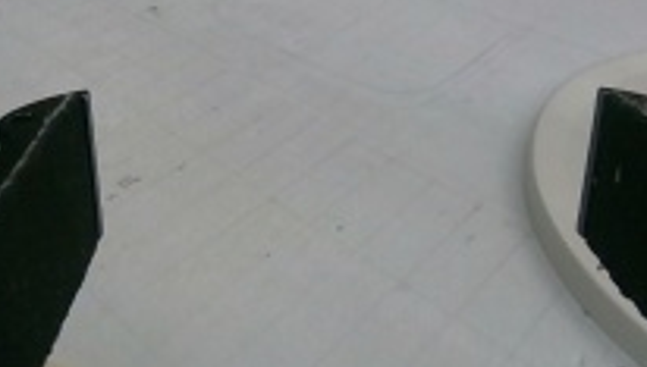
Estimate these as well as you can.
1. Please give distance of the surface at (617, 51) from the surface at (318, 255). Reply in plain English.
Approximately 198mm.
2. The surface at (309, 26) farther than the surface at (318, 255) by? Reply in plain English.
The surface at (309, 26) is farther by 119mm.
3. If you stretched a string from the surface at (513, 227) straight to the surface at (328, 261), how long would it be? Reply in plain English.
roughly 67mm
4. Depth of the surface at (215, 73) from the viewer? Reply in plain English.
Estimated at 317mm.
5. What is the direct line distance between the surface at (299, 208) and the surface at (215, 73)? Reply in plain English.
That's roughly 99mm.
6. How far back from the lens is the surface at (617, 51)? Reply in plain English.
Close to 336mm.
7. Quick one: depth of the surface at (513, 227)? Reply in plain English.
246mm, roughly.
